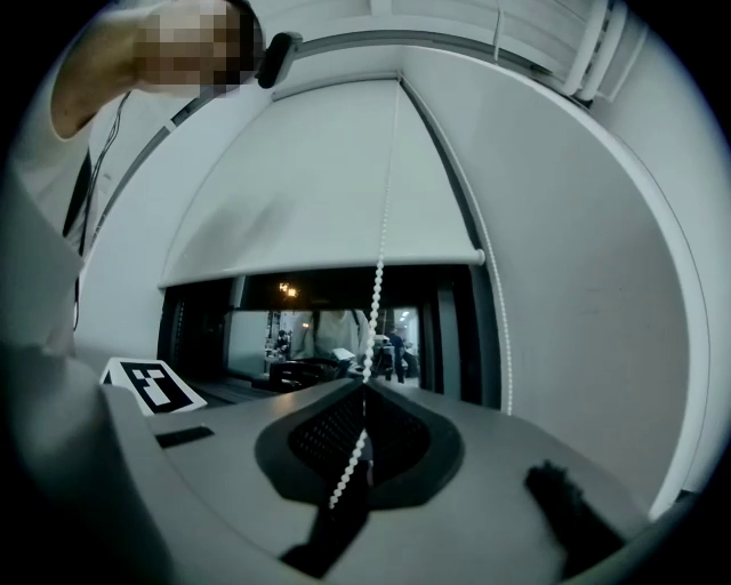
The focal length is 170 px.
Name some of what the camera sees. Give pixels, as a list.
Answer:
- blind (331, 194)
- bead chain (383, 246)
- window (326, 325)

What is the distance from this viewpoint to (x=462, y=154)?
268 millimetres

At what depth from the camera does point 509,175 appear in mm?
157

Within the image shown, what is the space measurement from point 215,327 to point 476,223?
0.762m

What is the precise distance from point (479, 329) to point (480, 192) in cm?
22.6

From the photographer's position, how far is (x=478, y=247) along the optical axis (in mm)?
253

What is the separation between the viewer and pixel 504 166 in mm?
162

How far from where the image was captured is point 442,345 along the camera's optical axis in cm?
25.5

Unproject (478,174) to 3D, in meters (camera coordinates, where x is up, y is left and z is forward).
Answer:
(0.204, -0.189, 0.230)

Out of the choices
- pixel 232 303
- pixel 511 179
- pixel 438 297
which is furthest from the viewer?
pixel 232 303

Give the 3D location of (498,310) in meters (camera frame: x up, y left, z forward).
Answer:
(-0.025, -0.192, 0.216)

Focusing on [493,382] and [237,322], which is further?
[237,322]

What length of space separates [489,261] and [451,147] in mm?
293

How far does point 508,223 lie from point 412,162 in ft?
0.790

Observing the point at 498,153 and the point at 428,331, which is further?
the point at 428,331

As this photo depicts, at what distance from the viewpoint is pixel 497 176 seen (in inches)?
7.20

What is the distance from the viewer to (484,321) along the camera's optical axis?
22.0cm

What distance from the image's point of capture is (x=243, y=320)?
1.816 feet
